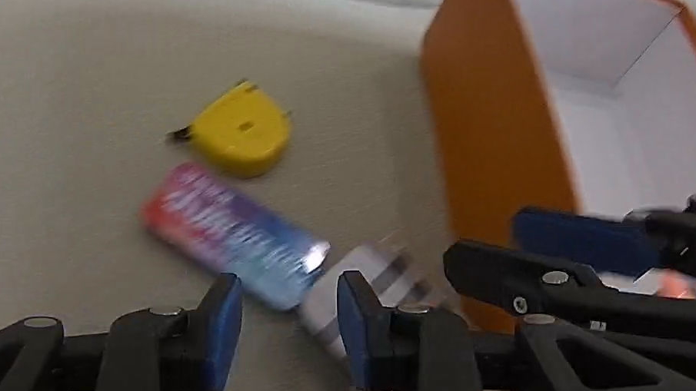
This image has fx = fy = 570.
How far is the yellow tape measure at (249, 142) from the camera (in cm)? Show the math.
Real size ≈ 5.0 cm
Endpoints: (210, 103), (273, 166)
Apparent size = √((273 − 210)² + (166 − 103)²) = 89 px
Distance = focal length × real size ÷ apparent size = 570 × 5.0 ÷ 89 = 32.0 cm
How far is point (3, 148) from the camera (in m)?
0.29
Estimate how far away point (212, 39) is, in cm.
38.3
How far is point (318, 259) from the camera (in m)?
0.28
